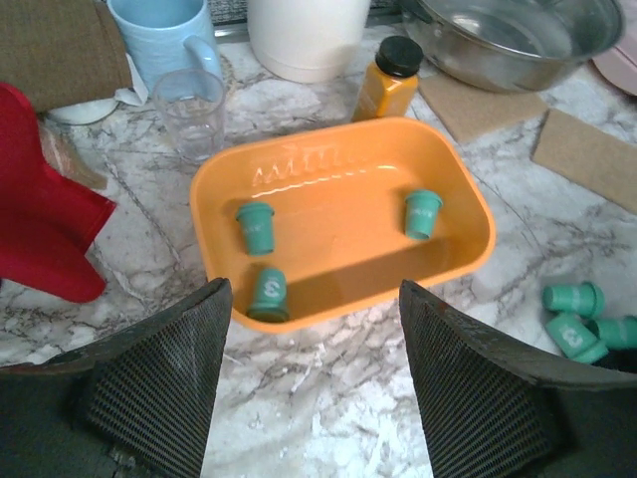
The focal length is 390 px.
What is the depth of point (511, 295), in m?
0.38
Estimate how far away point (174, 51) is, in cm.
36.4
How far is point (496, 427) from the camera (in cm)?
6.8
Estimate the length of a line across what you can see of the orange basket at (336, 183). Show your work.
Physical size ~ 24.3 cm
Opposite edges: (202, 255), (473, 182)
Size in the image = sqrt((473 - 202)**2 + (255 - 182)**2) = 281 px
